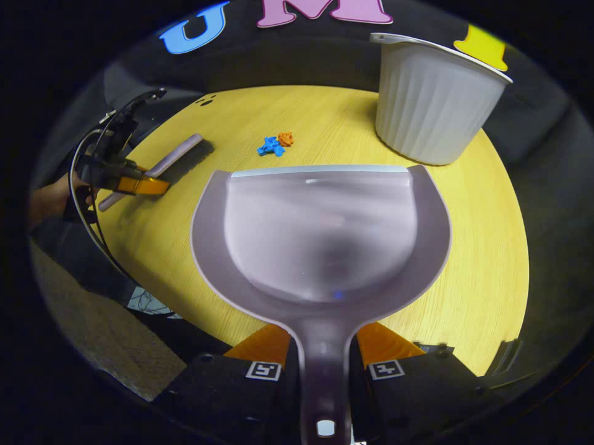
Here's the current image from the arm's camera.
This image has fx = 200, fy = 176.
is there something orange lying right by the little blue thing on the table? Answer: yes, a small orange piece is right next to it.
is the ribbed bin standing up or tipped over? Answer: the bin is standing upright.
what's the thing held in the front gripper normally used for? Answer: collecting swept-up dirt
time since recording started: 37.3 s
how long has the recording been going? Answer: 37.3 seconds
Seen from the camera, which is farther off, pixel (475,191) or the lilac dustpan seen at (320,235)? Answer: pixel (475,191)
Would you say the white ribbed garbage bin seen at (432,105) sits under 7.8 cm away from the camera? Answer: no
